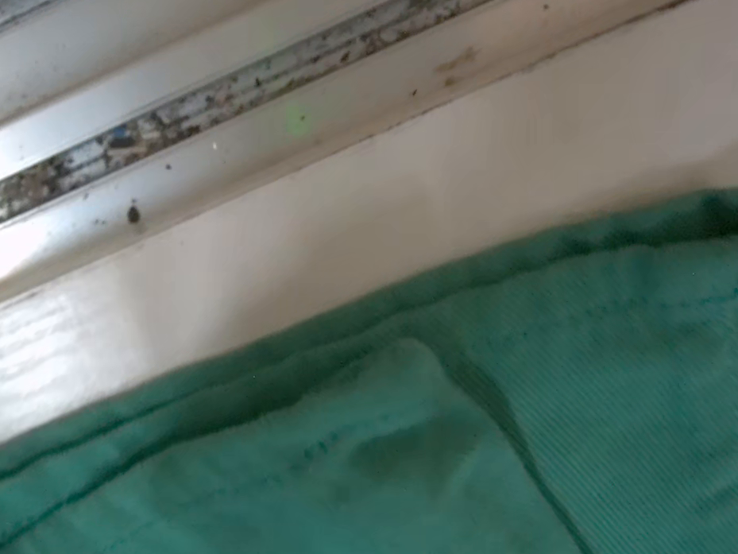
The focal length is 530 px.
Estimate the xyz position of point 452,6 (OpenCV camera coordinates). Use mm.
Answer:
(17, -57, 127)

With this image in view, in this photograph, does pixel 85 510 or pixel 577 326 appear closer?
pixel 85 510

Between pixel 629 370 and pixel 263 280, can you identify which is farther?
pixel 629 370

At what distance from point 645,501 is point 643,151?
0.082 m

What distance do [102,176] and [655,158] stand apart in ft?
0.396

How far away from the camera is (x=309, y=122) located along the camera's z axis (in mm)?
122

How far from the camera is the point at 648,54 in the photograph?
118 millimetres

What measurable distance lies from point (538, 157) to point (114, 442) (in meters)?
0.105

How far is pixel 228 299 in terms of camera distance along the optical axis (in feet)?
0.358

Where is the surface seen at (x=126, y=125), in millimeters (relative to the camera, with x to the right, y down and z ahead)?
(-57, -33, 117)

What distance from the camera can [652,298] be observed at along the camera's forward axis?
0.129 metres

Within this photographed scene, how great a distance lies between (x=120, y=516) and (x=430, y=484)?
6.8cm

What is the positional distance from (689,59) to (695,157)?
19 mm

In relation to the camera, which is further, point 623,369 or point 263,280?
point 623,369

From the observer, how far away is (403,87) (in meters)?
0.125

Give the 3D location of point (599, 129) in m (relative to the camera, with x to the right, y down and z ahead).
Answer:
(0.045, -0.028, 0.119)

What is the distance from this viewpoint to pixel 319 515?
4.55 inches

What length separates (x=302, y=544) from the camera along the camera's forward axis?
0.118m

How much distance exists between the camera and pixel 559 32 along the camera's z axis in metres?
0.129

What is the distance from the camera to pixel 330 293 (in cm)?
11.5
